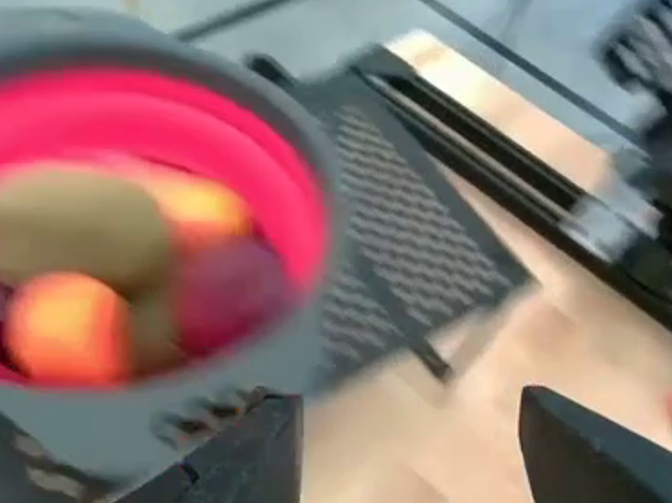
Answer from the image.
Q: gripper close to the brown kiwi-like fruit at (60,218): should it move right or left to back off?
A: right
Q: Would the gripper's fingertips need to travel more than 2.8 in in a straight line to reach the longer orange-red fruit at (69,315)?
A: yep
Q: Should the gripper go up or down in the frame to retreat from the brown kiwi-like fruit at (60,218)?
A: down
